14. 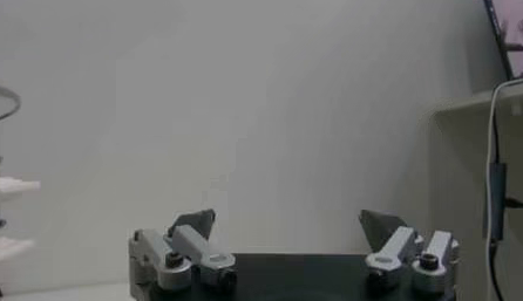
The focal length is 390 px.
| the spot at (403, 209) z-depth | 81.1 centimeters. |
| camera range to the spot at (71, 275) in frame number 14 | 67.0 centimeters. |
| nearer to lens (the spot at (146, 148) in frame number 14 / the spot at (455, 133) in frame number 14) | The spot at (146, 148) in frame number 14. |
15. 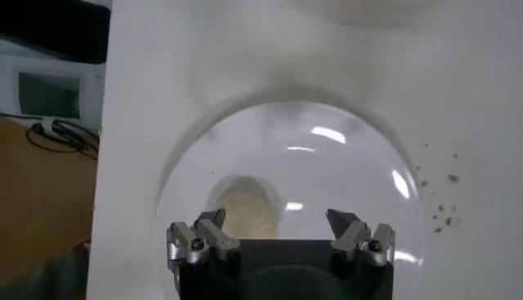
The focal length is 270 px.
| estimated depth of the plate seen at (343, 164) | 32.7 centimeters. |
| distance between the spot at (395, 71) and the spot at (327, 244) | 26.2 centimeters. |
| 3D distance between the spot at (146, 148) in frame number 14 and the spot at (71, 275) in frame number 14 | 24.5 centimeters. |
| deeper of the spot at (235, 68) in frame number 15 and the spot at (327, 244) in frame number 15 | The spot at (235, 68) in frame number 15. |
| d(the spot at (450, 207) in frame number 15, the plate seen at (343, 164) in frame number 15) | 15.4 centimeters. |
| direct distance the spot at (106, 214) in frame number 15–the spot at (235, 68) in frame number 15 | 22.6 centimeters. |
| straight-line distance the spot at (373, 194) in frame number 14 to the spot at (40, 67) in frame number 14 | 67.1 centimeters. |
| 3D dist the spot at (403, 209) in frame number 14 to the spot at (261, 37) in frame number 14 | 45.8 centimeters. |
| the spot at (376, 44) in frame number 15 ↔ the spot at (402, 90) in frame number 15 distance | 6.6 centimeters. |
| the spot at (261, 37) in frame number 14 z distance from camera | 76.4 centimeters. |
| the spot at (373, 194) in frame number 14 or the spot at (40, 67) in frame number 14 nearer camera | The spot at (40, 67) in frame number 14. |
